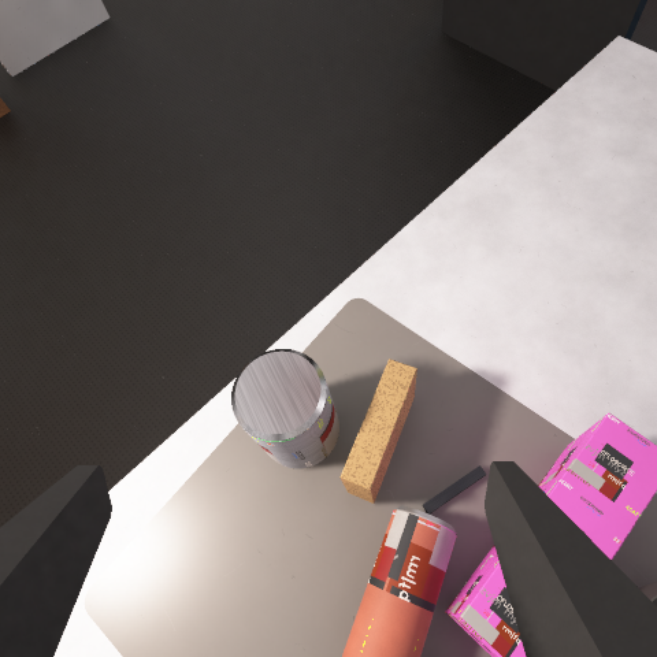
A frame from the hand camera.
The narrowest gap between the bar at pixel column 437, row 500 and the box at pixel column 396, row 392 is 39 millimetres.
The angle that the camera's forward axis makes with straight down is 27°.
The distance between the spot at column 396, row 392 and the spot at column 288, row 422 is 94 millimetres.
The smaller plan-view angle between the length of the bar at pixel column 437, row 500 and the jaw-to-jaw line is 31°.
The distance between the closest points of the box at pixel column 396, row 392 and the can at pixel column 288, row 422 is 26 millimetres.
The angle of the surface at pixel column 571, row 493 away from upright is 90°.
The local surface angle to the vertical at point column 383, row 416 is 90°.
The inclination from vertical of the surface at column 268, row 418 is 90°.
